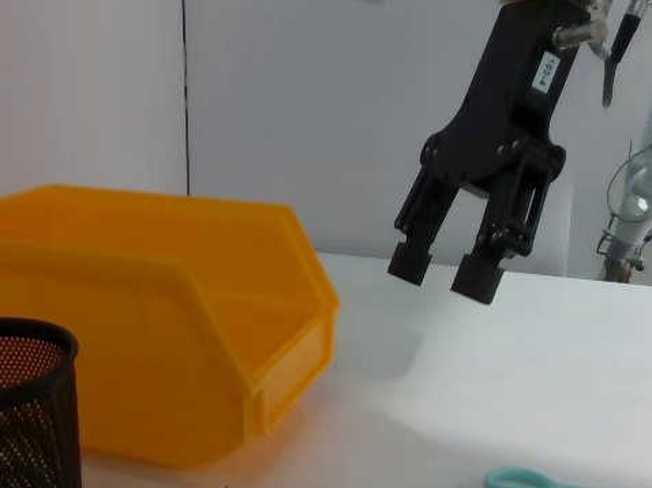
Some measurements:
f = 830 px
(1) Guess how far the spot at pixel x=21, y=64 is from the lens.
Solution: 618 millimeters.
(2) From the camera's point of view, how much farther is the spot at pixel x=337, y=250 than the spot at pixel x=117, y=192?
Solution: 338 millimeters.
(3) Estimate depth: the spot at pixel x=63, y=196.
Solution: 554 millimeters.
